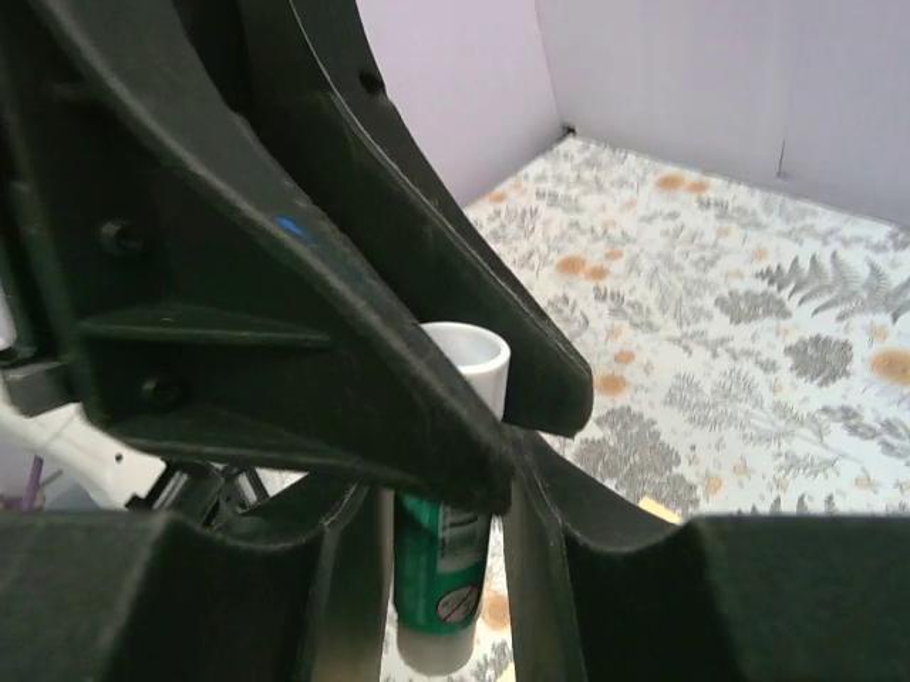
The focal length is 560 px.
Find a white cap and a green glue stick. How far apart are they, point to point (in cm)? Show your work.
White cap: at (434, 654), depth ≈ 11.3 cm
Green glue stick: at (441, 539), depth ≈ 10.2 cm
Difference in the image plane ≈ 2.8 cm
Depth difference = 11.3 − 10.2 = 1.1 cm
Distance = √(difference in the image plane² + depth difference²) = √(2.8² + 1.1²) = 3.0 cm
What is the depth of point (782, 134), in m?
0.671
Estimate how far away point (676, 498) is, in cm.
47.9
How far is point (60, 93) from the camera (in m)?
0.088
